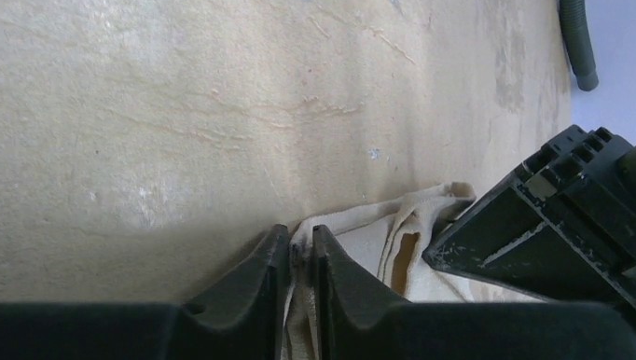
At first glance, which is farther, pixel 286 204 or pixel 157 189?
pixel 286 204

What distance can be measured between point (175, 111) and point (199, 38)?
0.03 metres

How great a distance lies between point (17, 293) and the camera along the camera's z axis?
9.1cm

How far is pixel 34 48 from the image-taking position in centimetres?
9.3

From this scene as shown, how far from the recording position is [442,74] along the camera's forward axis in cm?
25.6

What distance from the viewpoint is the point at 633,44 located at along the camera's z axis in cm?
52.5

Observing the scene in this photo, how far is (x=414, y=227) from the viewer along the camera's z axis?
214 millimetres

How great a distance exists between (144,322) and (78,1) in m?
0.10

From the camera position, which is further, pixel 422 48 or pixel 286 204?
pixel 422 48

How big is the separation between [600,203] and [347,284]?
10.6 centimetres

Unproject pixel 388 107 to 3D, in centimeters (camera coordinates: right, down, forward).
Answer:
(3.6, -3.7, 21.0)

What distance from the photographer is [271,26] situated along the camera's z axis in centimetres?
14.9

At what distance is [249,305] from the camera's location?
0.07 metres

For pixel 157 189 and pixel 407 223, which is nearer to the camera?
pixel 157 189

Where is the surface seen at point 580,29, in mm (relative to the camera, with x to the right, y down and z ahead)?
(307, -176, 486)

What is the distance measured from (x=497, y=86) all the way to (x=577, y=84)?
1.026 ft

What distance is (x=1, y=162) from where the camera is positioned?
0.290 feet

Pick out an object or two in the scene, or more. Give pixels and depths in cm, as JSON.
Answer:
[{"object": "napkin", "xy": [370, 230], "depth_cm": 19.3}]
